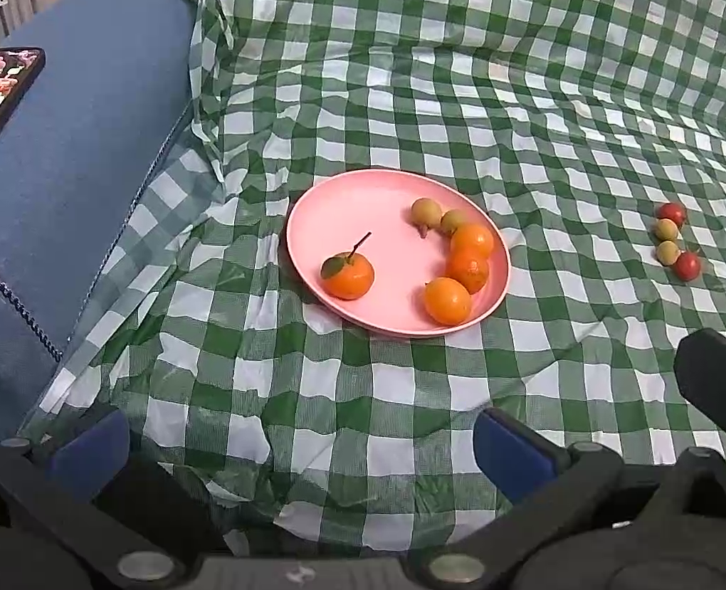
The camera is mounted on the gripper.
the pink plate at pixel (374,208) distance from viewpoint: 51.0 cm.
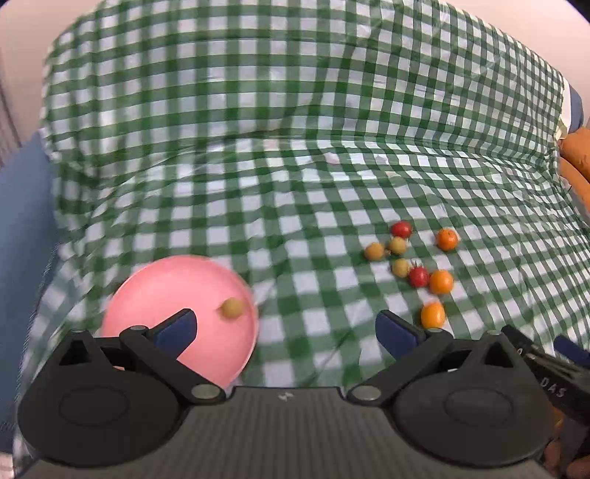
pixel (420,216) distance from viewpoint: 47.9 cm.
